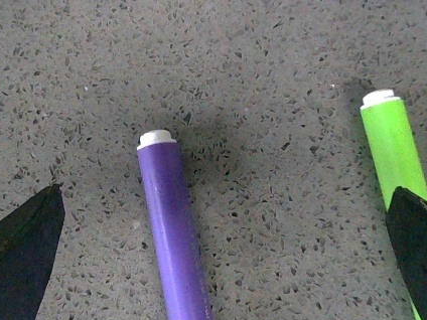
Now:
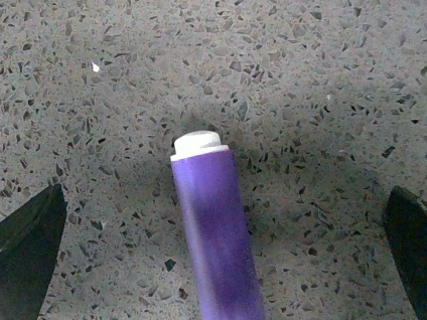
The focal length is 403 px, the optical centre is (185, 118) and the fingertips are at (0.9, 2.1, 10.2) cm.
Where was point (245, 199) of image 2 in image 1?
[189, 179]
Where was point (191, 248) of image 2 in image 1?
[150, 210]
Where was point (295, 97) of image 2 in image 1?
[223, 109]
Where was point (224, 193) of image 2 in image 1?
[173, 172]
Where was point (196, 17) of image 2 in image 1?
[157, 55]
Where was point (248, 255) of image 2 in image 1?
[188, 214]
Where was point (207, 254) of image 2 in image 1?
[161, 212]
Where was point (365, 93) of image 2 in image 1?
[270, 106]
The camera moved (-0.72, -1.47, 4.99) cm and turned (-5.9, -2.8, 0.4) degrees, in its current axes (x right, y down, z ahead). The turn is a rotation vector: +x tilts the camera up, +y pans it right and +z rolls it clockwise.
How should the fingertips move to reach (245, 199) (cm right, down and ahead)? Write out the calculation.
Match in image 1: (189, 179)
Lens distortion: small
Without the rotation = (189, 179) rotated by (5.9, 2.8, -0.4) degrees = (209, 137)
Shift in y = 137 - 199 = -62 px
Pixels from centre = 137 - 118 = 19 px
Depth = (focal length * move down - pixels from centre * move ahead) / shift = (403 * (-1.47) - 19 * 4.99) / (-62) = (-592.41 - 94.81) / (-62) = -687.22 / (-62) = 11.1 cm
Right of the camera = (x - centre x) * depth / focal length = (245 - 185) * 11.1 / 403 = 1.7 cm
Down from the camera = (y - centre y) * depth / focal length = (199 - 118) * 11.1 / 403 = 2.2 cm
Offset = (right, down, depth) - fingertips = (1.7, 2.2, 11.1) - (0.9, 2.1, 10.2) = (0.8, 0.1, 0.9) cm
Between the fingers? maybe
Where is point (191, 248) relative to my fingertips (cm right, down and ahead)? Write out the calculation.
Match in image 1: (150, 210)
Lens distortion: small
Without the rotation = (150, 210) rotated by (5.9, 2.8, -0.4) degrees = (171, 167)
Shift in y = 167 - 248 = -81 px
Pixels from centre = 167 - 118 = 49 px
Depth = (focal length * move down - pixels from centre * move ahead) / shift = (403 * (-1.47) - 49 * 4.99) / (-81) = (-592.41 - 244.51) / (-81) = -836.92 / (-81) = 10.3 cm
Right of the camera = (x - centre x) * depth / focal length = (191 - 185) * 10.3 / 403 = 0.2 cm
Down from the camera = (y - centre y) * depth / focal length = (248 - 118) * 10.3 / 403 = 3.3 cm
Offset = (right, down, depth) - fingertips = (0.2, 3.3, 10.3) - (0.9, 2.1, 10.2) = (-0.7, 1.2, 0.1) cm
Between the fingers? maybe
